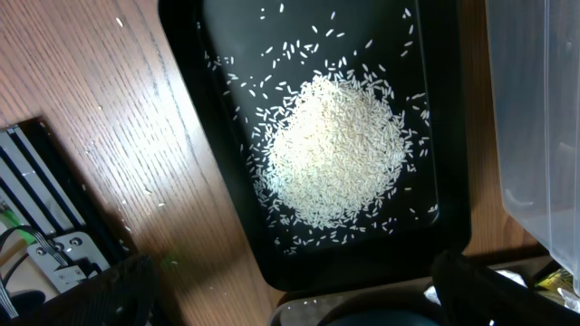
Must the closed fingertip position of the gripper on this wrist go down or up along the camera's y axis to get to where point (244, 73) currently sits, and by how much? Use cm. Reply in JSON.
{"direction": "up", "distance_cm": 10.7}

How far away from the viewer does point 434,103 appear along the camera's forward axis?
9.56 inches

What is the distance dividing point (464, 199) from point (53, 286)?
38.5 cm

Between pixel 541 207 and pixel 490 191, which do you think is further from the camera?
pixel 490 191

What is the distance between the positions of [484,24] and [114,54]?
0.292 metres

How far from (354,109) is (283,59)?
71 millimetres

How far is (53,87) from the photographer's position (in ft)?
0.818

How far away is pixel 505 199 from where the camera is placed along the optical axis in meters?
0.276

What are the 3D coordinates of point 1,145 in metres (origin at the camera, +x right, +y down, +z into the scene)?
(-0.253, -0.016, 0.254)

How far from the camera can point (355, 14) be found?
22.0cm

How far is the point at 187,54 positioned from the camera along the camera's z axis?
224 millimetres

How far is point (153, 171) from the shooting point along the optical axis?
0.278m

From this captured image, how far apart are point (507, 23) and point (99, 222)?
0.391m

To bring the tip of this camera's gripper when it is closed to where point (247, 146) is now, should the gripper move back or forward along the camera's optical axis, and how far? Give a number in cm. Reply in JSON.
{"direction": "forward", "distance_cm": 16.7}

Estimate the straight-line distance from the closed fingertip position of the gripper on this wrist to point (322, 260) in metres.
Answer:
0.223

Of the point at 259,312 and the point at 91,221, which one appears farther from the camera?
the point at 259,312

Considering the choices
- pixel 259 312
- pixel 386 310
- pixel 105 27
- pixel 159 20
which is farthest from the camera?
pixel 259 312

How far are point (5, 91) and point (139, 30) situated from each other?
135mm

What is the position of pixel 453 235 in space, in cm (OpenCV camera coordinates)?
(15.5, 6.9, 28.0)

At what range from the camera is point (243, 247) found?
0.312 meters

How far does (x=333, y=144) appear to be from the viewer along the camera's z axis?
0.851ft

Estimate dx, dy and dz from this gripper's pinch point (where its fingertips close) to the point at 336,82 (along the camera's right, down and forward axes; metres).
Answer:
(0.037, -0.099, 0.144)

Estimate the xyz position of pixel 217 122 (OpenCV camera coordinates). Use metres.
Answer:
(-0.063, -0.035, 0.248)

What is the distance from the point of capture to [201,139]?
264 millimetres

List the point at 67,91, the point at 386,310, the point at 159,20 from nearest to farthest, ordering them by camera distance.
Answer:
1. the point at 159,20
2. the point at 67,91
3. the point at 386,310

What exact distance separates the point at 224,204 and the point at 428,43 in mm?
227

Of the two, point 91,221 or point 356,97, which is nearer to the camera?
point 356,97
